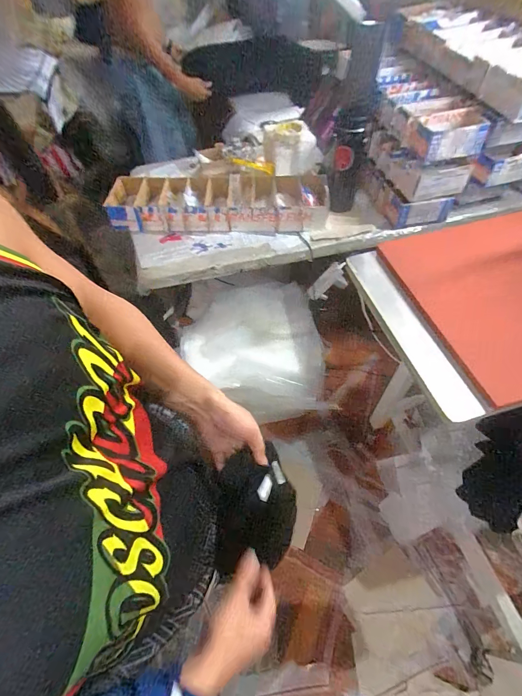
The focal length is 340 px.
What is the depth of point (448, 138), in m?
0.848
